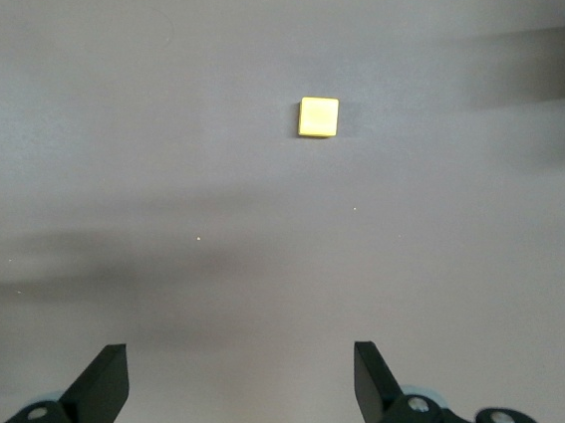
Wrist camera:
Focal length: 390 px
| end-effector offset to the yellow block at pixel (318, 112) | 8.5 cm right; 14.9 cm up; 38.4 cm forward. |
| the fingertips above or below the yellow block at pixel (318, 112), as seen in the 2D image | Below. |
